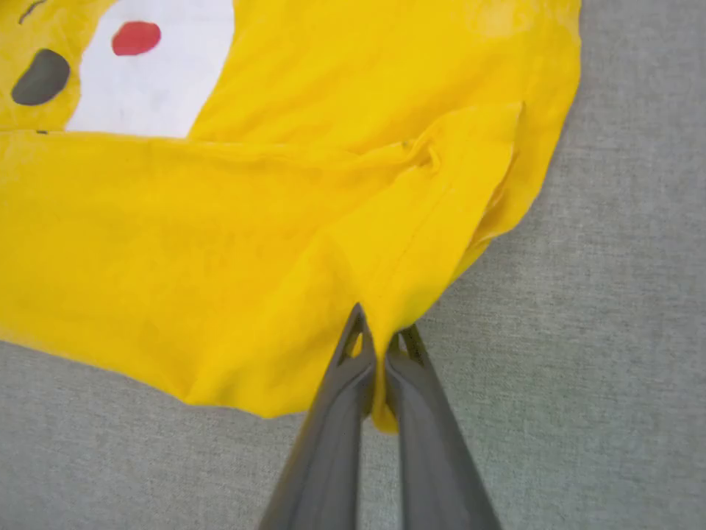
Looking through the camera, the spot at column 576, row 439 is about 5 in away.
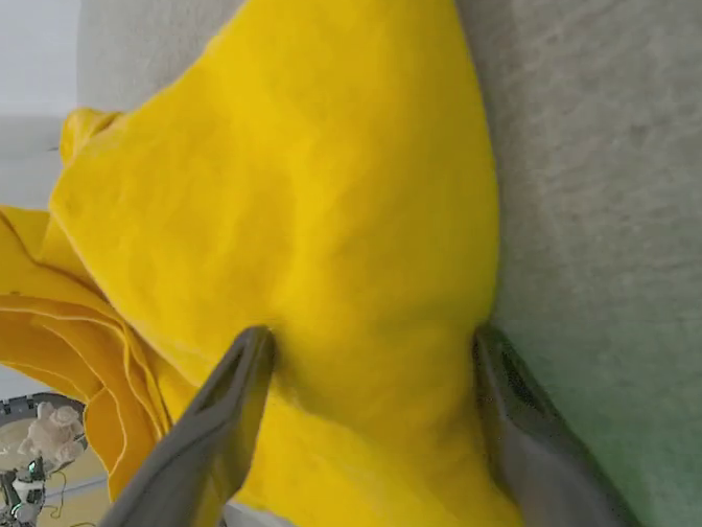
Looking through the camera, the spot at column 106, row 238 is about 5 in away.
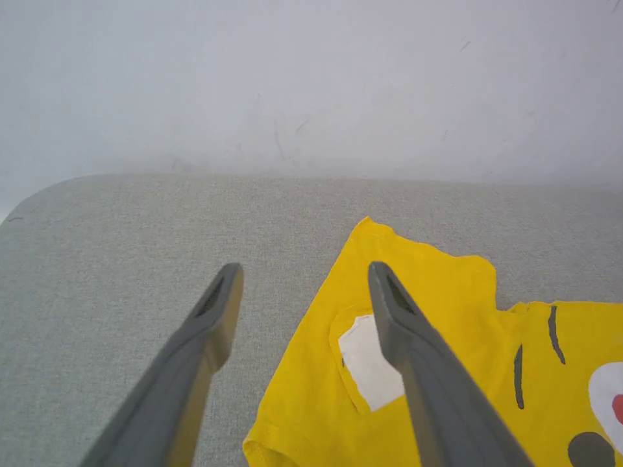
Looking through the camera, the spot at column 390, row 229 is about 13 in away.
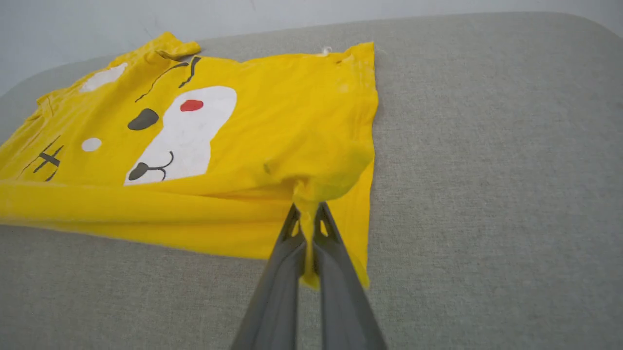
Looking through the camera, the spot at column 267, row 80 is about 10 in away.
